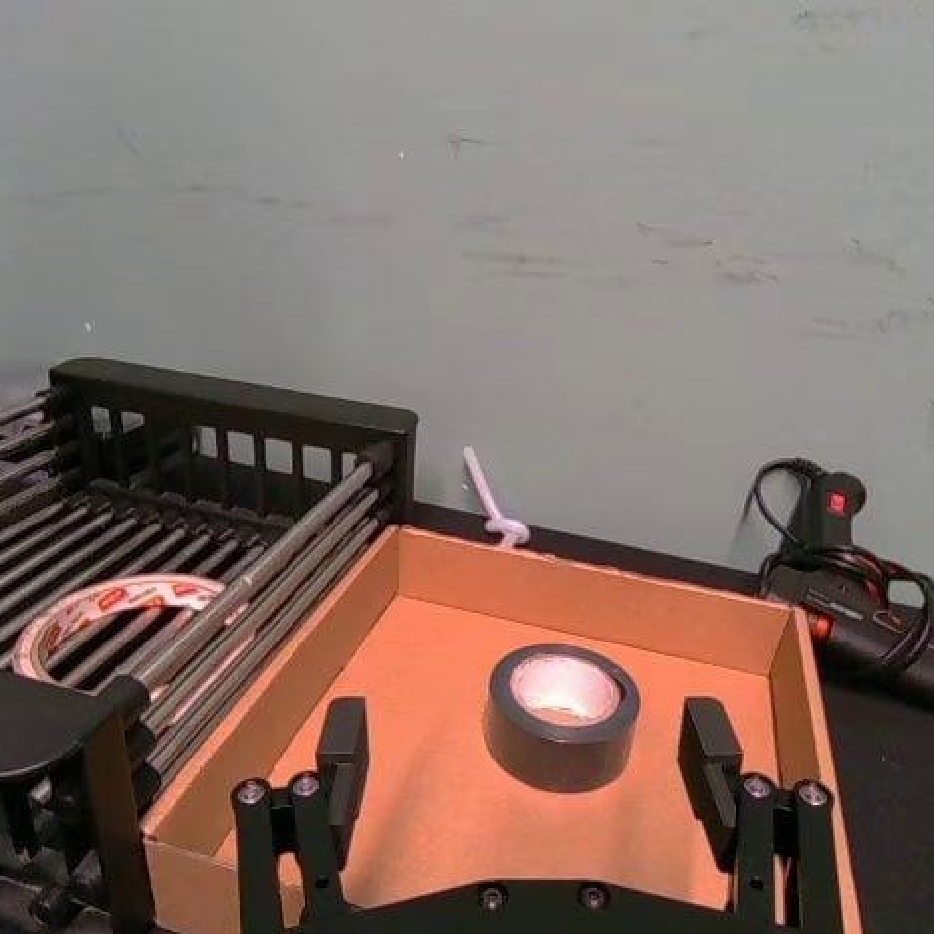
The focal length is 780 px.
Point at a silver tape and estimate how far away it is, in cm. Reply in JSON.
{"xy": [552, 754], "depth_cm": 28.2}
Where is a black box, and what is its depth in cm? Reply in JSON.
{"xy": [234, 393], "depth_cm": 41.3}
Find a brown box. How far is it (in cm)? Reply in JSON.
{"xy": [435, 695], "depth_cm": 33.8}
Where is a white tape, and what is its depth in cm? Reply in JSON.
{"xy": [98, 597], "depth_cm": 34.5}
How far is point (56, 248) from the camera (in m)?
0.53
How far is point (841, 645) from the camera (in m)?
0.35
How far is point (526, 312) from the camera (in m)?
0.45
